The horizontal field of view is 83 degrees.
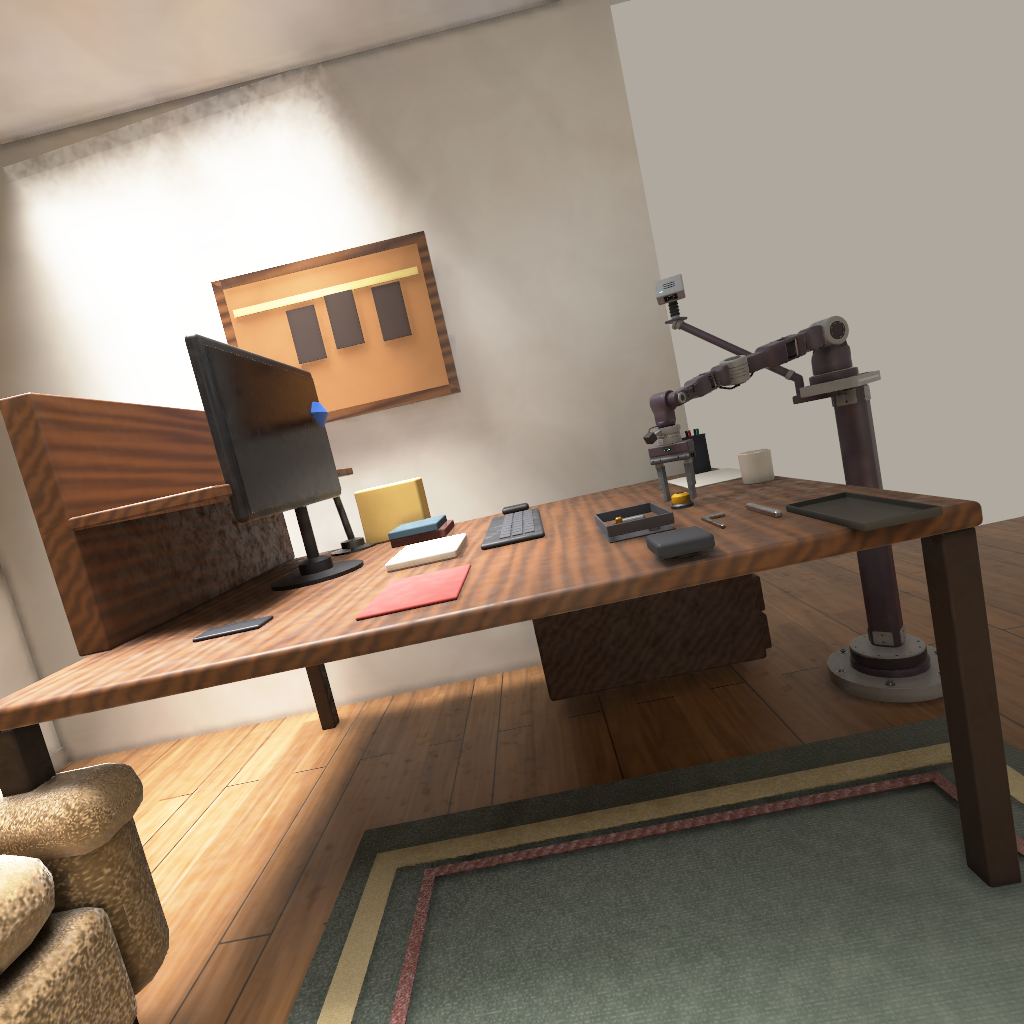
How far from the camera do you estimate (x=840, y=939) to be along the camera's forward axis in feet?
3.354

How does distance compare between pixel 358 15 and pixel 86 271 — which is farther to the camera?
pixel 86 271

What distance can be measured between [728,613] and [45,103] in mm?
3248

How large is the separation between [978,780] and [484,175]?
250.1 centimetres

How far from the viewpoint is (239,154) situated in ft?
7.819

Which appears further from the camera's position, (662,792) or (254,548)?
(254,548)

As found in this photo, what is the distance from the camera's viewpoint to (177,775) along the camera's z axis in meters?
2.320

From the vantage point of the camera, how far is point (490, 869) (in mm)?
1385

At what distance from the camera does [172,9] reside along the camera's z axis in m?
1.944

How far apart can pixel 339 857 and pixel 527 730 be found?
0.730m

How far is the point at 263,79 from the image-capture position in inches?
92.41

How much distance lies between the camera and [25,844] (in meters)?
1.004

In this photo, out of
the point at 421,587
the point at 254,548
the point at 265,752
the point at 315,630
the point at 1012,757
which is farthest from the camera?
the point at 265,752

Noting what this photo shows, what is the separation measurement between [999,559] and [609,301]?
2167mm

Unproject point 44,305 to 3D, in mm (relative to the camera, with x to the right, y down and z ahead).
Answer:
(-2019, -892, 2471)

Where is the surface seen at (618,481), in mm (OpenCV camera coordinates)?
(468, -134, 2515)

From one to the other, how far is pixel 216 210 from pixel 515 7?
1465mm

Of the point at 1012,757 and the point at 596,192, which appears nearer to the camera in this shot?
the point at 1012,757

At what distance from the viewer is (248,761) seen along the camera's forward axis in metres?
2.303

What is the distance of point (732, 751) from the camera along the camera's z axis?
65.51 inches

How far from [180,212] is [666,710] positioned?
2.780 m

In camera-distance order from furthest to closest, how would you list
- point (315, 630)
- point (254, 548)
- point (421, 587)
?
point (254, 548) → point (421, 587) → point (315, 630)

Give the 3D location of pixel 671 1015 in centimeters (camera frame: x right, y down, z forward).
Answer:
(26.7, 84.3, 95.8)
